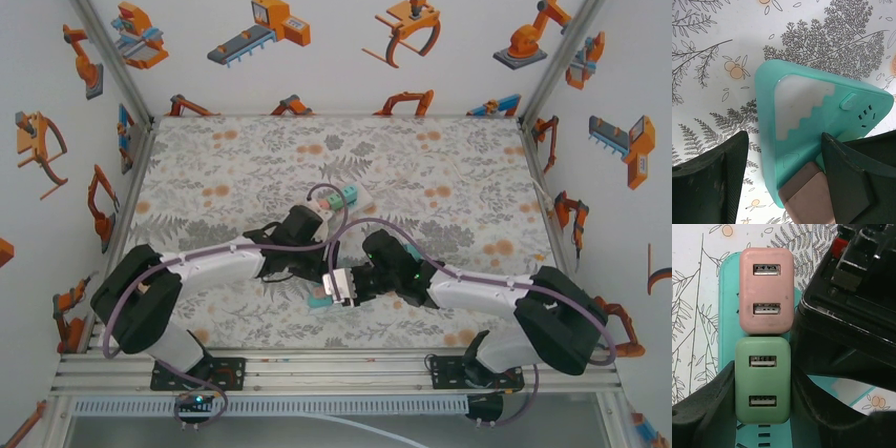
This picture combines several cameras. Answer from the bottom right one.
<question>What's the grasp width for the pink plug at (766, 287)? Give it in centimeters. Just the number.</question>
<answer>2.5</answer>
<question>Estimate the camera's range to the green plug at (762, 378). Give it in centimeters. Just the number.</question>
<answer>11.5</answer>
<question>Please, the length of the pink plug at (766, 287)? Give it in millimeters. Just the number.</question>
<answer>39</answer>
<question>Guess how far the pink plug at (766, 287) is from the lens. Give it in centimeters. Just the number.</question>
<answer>11.6</answer>
